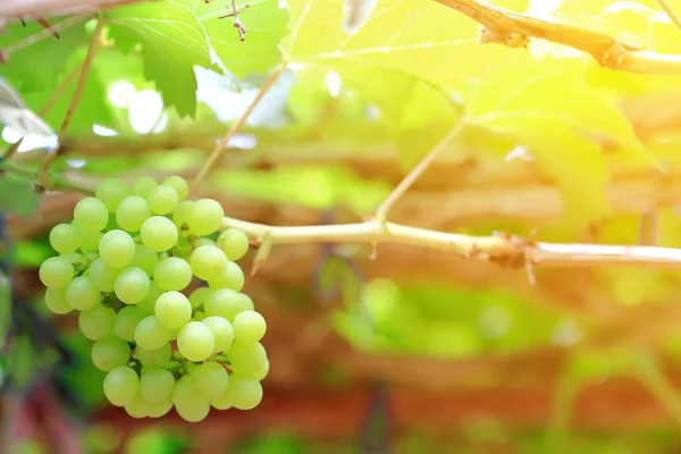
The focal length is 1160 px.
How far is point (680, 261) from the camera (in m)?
0.581
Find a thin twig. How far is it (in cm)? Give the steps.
Location: (74, 99)
Edges: (41, 183), (103, 20)
Size in pixels = sqrt((103 - 41)**2 + (183 - 20)**2) = 174 px
Real size ~ 8.4 cm
Depth = focal length * real size / size in pixels = 1160 * 8.4 / 174 = 56.0 cm
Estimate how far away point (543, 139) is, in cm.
69.8
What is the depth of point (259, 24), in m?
0.589
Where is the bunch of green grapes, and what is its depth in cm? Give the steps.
Location: (156, 303)
Edges: (97, 190), (224, 408)
Size in pixels = sqrt((224 - 97)**2 + (408 - 190)**2) = 252 px
Real size ~ 11.4 cm
Depth = focal length * real size / size in pixels = 1160 * 11.4 / 252 = 52.5 cm
